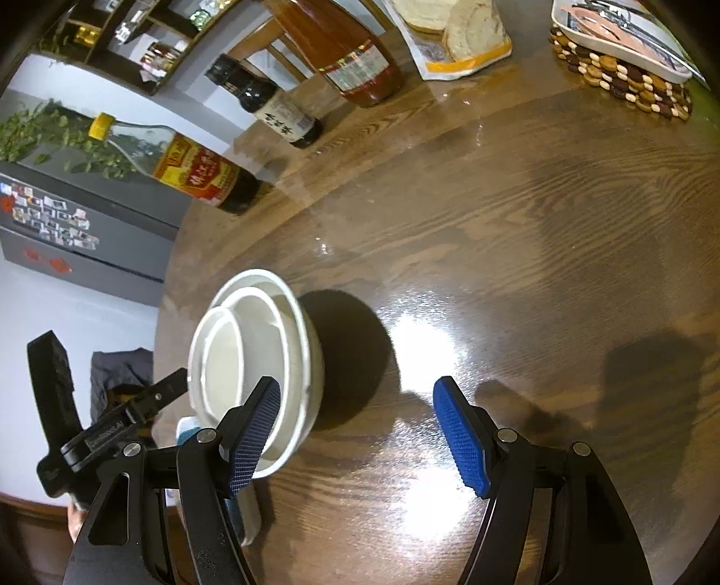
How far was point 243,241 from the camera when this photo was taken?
31.9cm

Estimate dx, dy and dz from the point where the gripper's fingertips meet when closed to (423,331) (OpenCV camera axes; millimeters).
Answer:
(39, -22, 37)

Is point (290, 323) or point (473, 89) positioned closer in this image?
point (290, 323)

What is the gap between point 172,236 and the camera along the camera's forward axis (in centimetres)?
102.3

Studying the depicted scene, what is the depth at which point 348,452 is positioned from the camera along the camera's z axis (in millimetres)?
176

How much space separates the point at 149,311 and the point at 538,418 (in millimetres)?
2126

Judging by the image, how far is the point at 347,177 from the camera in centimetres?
23.8

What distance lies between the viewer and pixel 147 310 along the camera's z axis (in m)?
1.54

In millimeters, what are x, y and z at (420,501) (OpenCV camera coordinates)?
(39, 121, 139)

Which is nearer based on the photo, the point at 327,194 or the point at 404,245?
the point at 404,245

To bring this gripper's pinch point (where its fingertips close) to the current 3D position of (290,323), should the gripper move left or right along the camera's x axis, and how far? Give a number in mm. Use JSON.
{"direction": "left", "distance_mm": 39}

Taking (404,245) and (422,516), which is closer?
(422,516)

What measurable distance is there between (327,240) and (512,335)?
0.16 m

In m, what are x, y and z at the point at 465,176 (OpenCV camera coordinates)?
(0.077, -0.094, 0.171)

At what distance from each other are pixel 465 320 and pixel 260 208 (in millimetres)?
278

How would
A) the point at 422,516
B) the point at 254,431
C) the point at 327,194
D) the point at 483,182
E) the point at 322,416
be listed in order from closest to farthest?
the point at 254,431 → the point at 422,516 → the point at 483,182 → the point at 322,416 → the point at 327,194

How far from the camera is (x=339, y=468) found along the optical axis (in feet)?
0.58

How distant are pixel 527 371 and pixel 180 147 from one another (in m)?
0.38

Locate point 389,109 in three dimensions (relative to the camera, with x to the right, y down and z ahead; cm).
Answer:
(3.3, -20.4, 23.1)

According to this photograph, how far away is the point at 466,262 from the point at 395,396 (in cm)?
9.4

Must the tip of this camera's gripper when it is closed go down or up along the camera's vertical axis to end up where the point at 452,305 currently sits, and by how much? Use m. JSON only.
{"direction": "up", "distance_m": 0.038}

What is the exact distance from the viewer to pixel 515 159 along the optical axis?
5.94 inches

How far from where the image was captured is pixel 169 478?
6.2cm

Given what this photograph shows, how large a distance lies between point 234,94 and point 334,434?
0.34m

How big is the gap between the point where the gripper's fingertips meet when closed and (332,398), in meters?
0.07

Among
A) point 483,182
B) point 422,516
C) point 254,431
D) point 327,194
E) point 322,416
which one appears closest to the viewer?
point 254,431

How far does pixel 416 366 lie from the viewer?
0.16 meters
